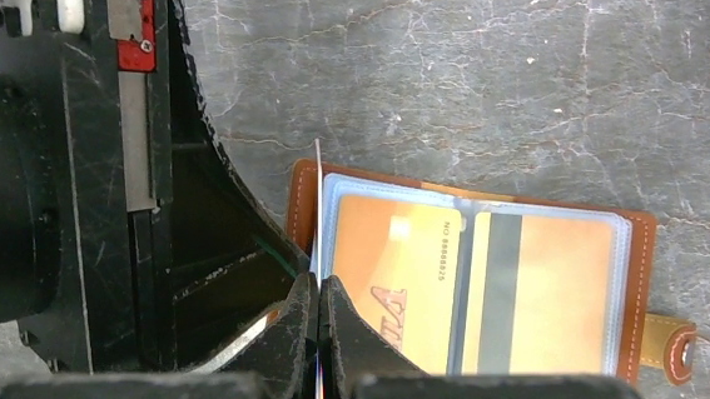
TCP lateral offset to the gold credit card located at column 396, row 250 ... 3.2 cm to the right
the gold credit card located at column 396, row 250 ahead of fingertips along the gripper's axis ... 4.4 cm
